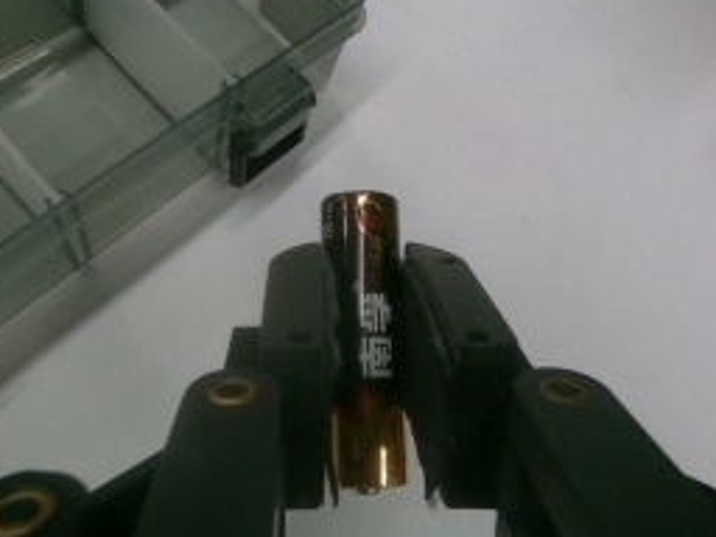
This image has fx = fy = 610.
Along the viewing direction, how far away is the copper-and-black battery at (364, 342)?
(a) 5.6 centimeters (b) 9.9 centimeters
b
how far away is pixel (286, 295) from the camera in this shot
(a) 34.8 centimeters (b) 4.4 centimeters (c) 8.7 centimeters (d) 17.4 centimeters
c
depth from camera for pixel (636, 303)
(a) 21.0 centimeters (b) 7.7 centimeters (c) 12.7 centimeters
a
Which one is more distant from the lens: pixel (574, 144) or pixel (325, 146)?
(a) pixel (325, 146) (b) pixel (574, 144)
b
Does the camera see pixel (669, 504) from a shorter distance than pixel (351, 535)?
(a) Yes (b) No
a
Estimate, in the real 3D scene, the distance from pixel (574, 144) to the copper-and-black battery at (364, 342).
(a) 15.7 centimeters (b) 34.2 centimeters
a
